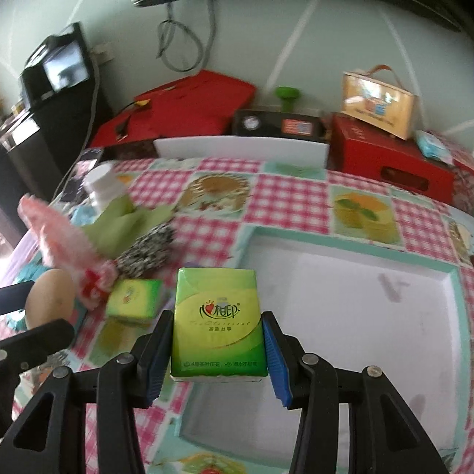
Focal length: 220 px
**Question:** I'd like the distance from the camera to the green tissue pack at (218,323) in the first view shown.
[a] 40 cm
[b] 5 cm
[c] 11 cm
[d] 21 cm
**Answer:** c

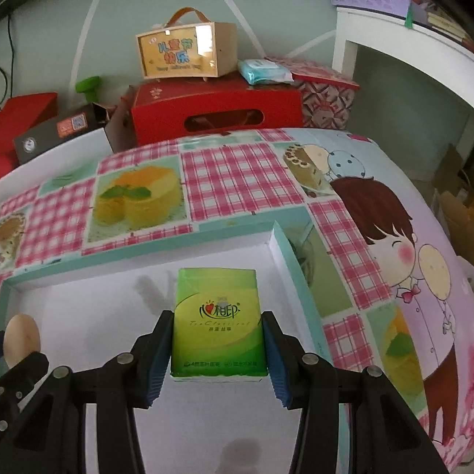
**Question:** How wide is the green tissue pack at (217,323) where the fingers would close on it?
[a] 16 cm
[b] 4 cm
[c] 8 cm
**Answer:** b

